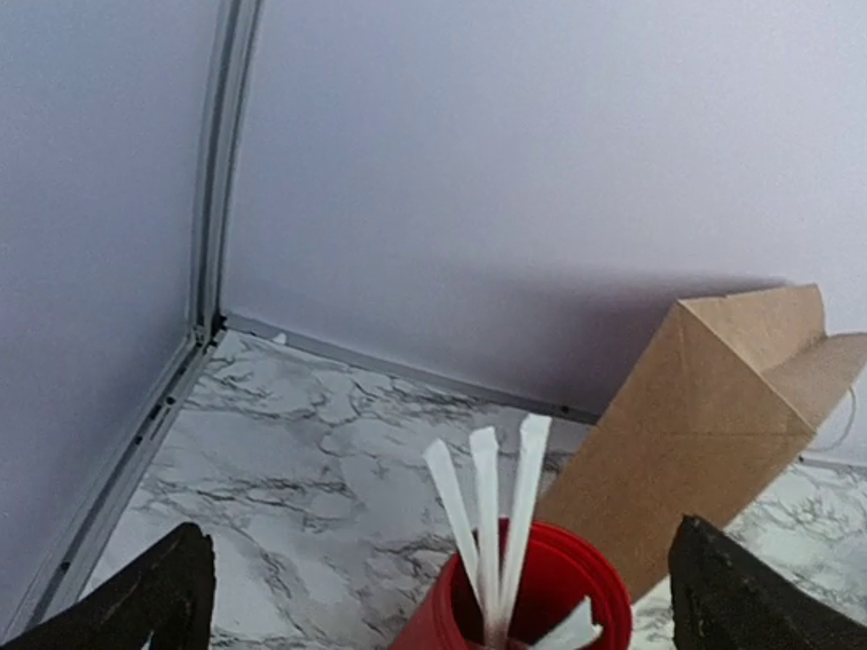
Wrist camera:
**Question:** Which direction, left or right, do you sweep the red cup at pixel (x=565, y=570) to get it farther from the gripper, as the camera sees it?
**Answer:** right

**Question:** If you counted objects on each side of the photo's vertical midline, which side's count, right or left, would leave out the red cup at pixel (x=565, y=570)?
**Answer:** left

